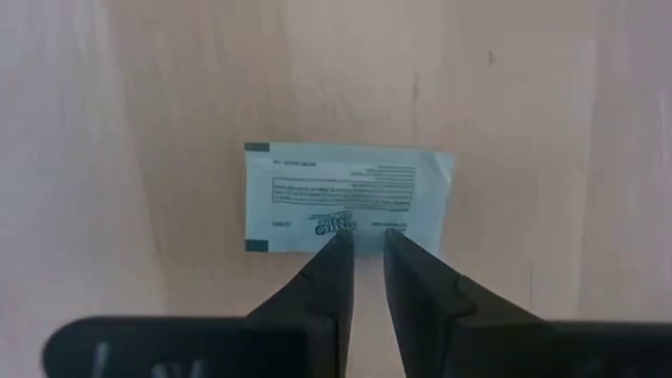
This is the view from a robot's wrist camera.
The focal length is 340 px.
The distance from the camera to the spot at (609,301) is 12.7 centimetres.
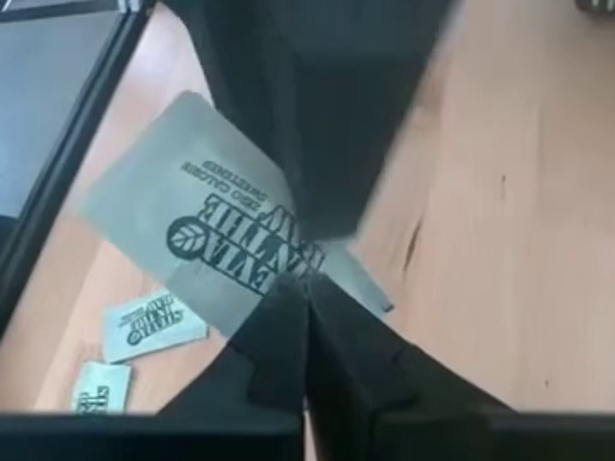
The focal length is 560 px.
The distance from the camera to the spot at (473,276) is 26.4 centimetres.
